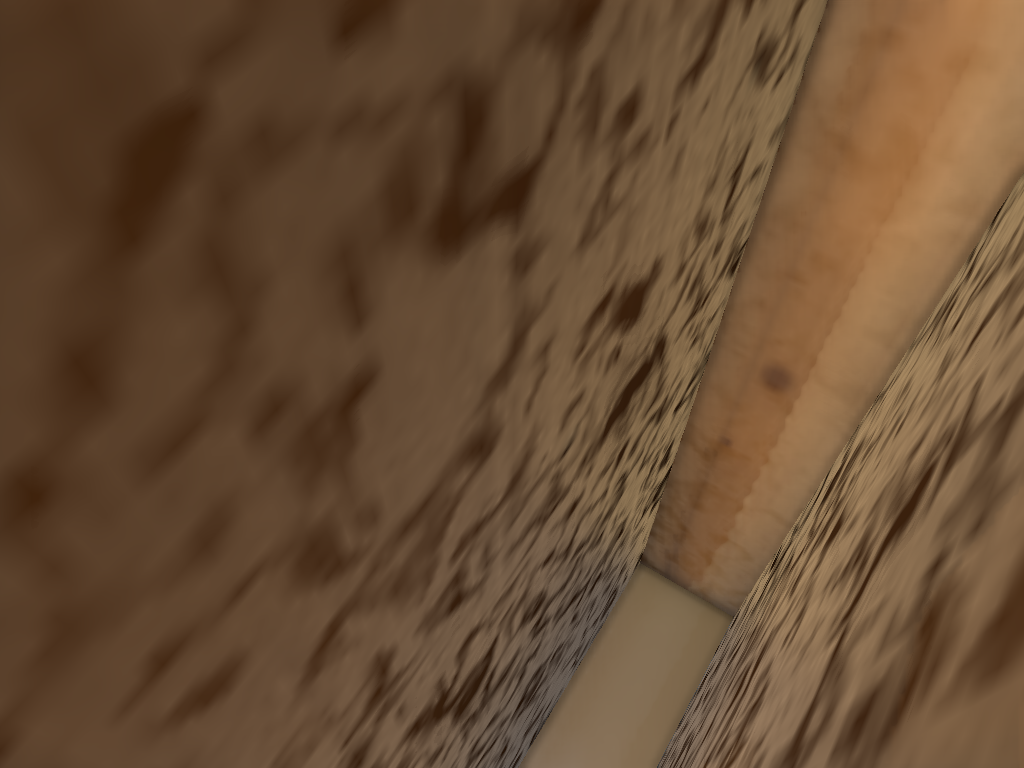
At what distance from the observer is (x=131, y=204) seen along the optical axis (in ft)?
0.293

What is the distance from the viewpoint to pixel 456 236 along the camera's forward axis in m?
0.158

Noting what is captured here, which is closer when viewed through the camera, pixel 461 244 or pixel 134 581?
pixel 134 581

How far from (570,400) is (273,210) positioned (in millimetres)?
192

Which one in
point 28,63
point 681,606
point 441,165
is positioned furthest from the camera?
point 681,606

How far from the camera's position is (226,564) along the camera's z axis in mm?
141

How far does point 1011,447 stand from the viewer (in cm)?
14.5

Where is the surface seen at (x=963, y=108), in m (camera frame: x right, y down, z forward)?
(0.186, -0.113, 0.356)

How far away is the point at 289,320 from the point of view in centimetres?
12.4

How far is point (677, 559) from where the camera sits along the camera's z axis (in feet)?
2.618

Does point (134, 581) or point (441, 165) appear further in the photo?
point (441, 165)

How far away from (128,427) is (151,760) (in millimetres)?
77

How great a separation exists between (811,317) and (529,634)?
0.769 feet

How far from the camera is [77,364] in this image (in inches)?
3.66

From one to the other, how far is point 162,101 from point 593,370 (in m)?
0.225

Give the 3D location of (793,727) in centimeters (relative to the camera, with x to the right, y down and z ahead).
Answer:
(6.7, 8.2, 20.7)

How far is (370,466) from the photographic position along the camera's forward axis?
17.3 centimetres

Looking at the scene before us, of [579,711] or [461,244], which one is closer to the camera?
[461,244]

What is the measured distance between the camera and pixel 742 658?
0.461 m

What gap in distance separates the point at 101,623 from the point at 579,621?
1.766 feet

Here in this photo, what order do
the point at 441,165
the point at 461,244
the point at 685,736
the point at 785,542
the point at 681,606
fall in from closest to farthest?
the point at 441,165 → the point at 461,244 → the point at 685,736 → the point at 785,542 → the point at 681,606

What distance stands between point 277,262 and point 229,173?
0.058ft

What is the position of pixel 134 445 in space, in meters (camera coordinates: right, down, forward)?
(-0.047, 0.008, 0.107)
